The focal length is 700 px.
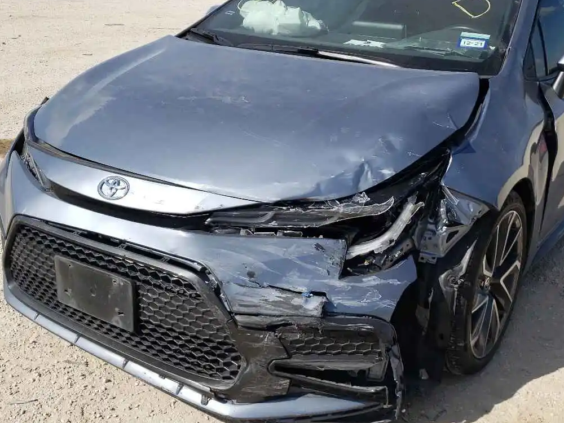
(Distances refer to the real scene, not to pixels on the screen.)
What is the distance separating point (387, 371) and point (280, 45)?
1663 millimetres

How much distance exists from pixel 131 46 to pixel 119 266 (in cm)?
781

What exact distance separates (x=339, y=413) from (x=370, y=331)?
0.30m

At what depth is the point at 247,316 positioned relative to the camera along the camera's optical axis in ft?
6.92

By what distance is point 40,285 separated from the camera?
8.27 feet

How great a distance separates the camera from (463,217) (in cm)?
230

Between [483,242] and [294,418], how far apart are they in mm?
864

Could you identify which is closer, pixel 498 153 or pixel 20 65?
pixel 498 153

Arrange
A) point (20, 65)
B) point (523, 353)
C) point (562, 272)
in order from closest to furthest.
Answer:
point (523, 353) → point (562, 272) → point (20, 65)

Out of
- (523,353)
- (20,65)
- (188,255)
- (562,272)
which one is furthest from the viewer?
(20,65)

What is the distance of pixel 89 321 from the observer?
2.45m

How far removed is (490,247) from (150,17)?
11.4m

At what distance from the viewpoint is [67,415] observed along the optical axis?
2530mm

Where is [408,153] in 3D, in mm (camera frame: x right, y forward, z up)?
(414, 2275, 191)

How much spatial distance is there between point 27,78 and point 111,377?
18.2ft

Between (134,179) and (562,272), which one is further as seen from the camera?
(562,272)

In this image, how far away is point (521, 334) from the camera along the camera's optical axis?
3125mm

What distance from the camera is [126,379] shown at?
2.73 m

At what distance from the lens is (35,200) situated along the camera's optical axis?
2433mm

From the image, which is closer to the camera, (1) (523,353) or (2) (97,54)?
(1) (523,353)

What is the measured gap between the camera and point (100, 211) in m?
2.27

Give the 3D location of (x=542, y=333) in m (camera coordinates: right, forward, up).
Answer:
(1.16, 3.13, -0.54)

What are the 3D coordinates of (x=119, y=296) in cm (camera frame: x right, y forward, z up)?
(-52, 227, -27)
